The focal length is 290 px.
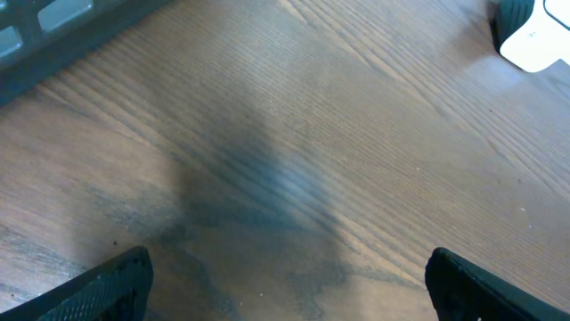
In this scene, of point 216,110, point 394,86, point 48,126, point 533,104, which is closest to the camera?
point 48,126

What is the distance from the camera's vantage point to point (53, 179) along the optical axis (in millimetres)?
140

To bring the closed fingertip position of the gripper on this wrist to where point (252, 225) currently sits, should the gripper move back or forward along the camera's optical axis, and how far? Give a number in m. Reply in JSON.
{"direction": "forward", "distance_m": 0.078}

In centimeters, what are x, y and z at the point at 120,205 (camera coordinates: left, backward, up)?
(8.6, -14.8, -2.3)

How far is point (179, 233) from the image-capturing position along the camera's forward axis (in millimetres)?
155

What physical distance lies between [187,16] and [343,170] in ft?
0.530

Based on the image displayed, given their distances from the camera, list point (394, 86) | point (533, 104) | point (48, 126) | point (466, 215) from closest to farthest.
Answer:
point (48, 126), point (466, 215), point (394, 86), point (533, 104)

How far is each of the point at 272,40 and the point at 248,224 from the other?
152mm

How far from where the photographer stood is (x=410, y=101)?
28.7cm

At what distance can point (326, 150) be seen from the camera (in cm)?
21.8

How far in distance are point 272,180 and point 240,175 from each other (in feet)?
0.069

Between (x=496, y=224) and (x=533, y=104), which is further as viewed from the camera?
(x=533, y=104)

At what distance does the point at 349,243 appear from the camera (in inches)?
7.73

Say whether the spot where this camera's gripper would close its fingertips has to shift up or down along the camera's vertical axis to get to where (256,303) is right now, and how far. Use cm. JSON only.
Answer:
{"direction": "down", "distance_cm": 4.4}

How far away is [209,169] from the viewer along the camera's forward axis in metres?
0.175

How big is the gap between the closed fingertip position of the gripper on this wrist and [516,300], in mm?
60

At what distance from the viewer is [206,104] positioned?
0.623 feet

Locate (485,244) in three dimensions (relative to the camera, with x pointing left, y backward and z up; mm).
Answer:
(-176, -255, -75)

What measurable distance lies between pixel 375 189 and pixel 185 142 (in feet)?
0.468

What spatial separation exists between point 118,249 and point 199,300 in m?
0.047

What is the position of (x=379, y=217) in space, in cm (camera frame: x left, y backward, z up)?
(-6.9, -21.6, -4.2)

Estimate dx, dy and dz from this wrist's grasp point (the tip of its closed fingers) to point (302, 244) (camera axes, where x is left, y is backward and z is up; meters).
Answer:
(-0.010, -0.087, -0.019)

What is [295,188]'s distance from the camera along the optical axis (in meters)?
0.195

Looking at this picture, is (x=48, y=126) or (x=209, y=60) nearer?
(x=48, y=126)

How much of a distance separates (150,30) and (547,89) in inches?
22.12

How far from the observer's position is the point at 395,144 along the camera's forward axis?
254mm

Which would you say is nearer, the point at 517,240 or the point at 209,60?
the point at 209,60
